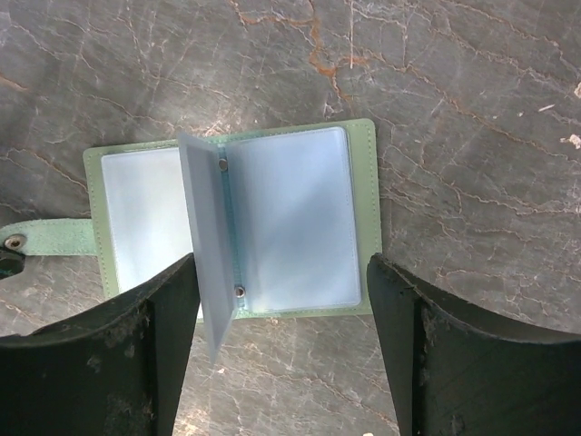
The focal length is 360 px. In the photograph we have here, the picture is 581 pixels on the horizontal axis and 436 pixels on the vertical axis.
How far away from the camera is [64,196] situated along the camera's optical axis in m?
0.205

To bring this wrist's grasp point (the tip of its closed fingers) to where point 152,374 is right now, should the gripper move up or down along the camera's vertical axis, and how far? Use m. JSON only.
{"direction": "down", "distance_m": 0.023}

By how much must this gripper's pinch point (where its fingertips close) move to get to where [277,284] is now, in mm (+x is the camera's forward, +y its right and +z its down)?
(46, -4, 18)

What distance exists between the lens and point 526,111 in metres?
0.183

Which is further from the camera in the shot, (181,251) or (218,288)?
(181,251)

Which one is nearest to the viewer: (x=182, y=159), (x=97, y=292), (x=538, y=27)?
(x=182, y=159)

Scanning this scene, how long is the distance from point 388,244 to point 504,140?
0.267 ft

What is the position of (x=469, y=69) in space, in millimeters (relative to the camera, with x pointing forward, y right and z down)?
(182, 93, -77)

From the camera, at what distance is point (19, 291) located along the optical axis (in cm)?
21.6

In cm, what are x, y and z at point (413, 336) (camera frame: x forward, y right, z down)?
(9.7, 3.4, 3.2)

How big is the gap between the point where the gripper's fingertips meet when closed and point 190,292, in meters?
0.040

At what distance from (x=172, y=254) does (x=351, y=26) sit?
0.509 ft

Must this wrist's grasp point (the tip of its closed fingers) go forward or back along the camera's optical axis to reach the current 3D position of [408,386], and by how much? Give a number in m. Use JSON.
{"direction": "back", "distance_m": 0.048}

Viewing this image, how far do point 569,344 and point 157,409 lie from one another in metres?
0.096

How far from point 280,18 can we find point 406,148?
0.094 m

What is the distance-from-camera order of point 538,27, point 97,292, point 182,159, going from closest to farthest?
point 182,159
point 538,27
point 97,292

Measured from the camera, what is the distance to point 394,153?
0.190 meters

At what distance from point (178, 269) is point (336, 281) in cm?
9.6

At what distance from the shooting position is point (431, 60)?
0.597 ft

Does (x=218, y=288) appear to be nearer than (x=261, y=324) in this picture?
Yes

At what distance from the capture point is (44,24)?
0.192 meters

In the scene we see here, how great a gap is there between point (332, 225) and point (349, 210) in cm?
1.2

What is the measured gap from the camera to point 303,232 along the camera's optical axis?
0.190 m

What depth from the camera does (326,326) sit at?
0.206 m

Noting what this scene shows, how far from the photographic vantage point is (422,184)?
0.628ft

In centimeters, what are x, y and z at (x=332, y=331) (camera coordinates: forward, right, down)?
(20.7, 2.5, 6.5)

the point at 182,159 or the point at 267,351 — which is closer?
the point at 182,159
